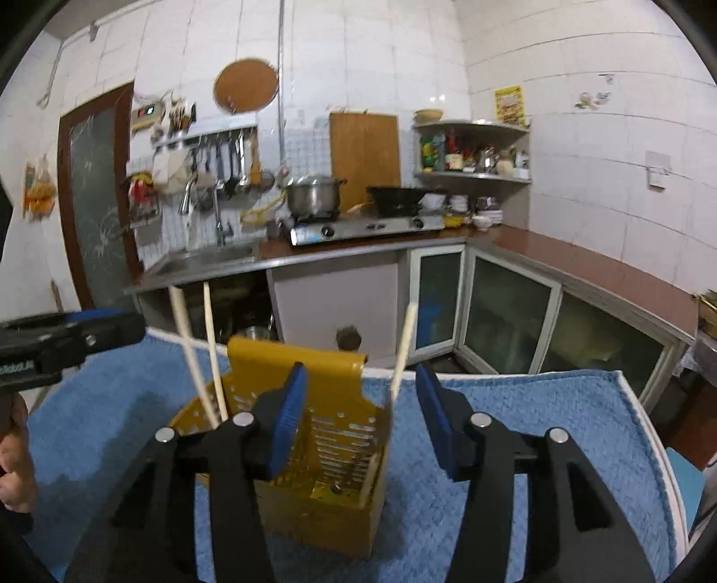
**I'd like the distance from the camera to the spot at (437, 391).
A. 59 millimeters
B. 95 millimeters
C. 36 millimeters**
B. 95 millimeters

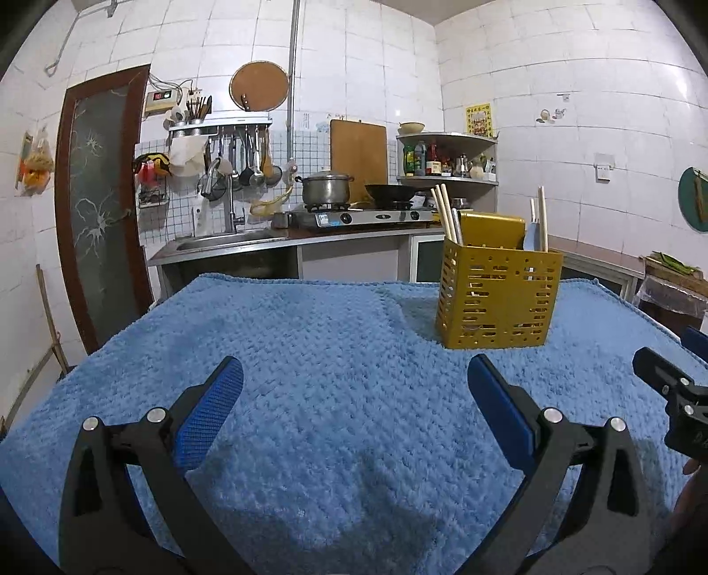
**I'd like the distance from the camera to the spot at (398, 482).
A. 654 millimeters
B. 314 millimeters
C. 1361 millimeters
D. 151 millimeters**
D. 151 millimeters

